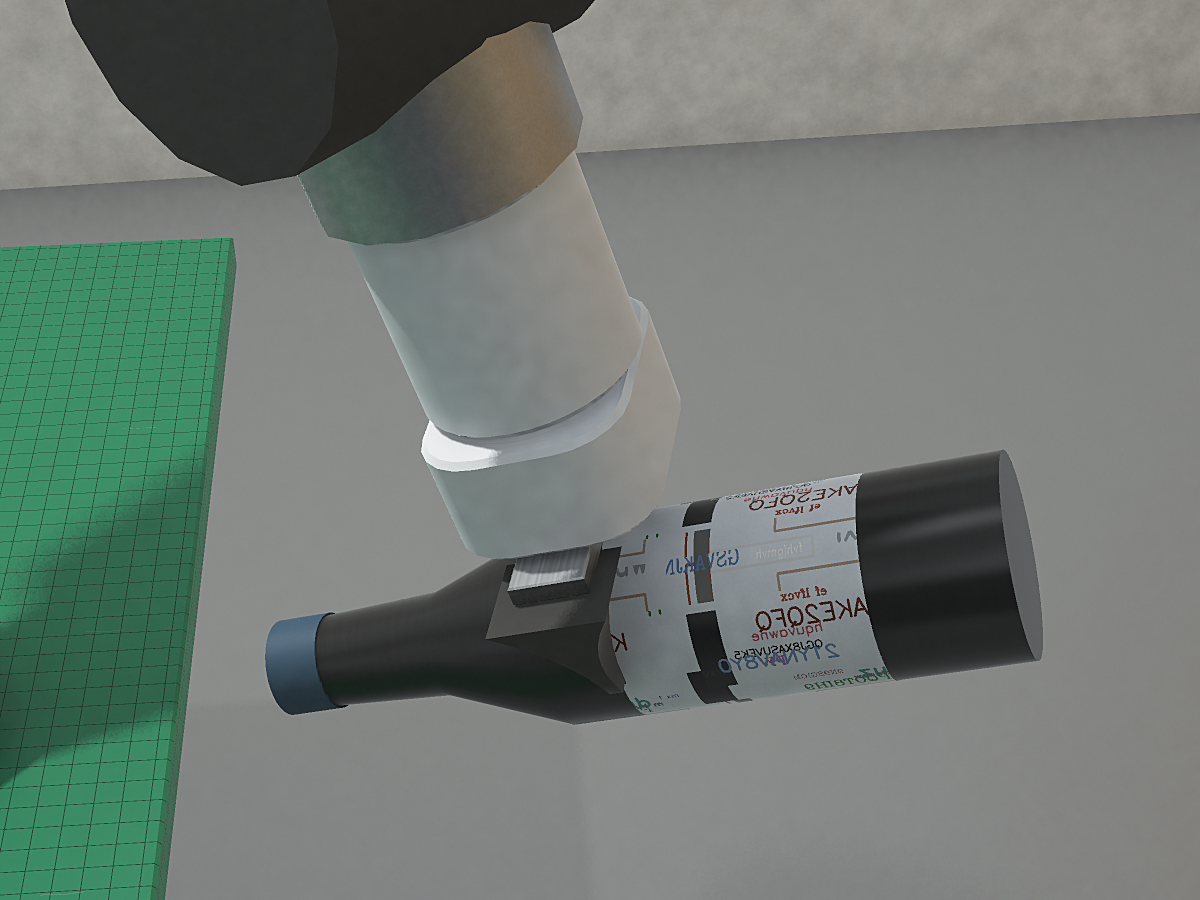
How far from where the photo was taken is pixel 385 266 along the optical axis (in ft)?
1.71

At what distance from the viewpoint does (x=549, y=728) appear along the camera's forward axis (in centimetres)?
225.5

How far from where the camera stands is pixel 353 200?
0.50 metres

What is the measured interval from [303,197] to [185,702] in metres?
2.09

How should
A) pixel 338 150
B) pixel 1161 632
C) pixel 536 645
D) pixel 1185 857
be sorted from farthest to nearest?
1. pixel 1161 632
2. pixel 1185 857
3. pixel 536 645
4. pixel 338 150

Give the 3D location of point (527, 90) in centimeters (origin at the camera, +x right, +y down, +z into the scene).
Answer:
(-1.8, -8.7, 50.1)

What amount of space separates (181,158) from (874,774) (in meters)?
1.79

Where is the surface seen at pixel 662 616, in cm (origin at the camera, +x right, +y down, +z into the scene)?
(1.8, 4.7, 58.3)

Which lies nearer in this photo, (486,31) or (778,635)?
(486,31)

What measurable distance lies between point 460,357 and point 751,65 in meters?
2.75

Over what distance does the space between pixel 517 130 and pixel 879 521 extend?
153 millimetres

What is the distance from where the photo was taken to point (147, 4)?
1.562ft

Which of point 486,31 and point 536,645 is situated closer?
point 486,31

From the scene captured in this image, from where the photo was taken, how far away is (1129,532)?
251.8 centimetres

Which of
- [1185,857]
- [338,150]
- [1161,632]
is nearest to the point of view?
[338,150]

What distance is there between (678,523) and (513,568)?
54mm

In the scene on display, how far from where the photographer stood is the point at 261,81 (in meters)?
0.46

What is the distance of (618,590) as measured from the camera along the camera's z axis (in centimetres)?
58.9

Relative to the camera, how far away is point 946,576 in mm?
559

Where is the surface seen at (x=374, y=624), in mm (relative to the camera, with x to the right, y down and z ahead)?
(-69, 53, 630)

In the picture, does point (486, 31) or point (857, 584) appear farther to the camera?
point (857, 584)

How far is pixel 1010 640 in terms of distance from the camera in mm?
563

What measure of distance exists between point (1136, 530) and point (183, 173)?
1552 millimetres
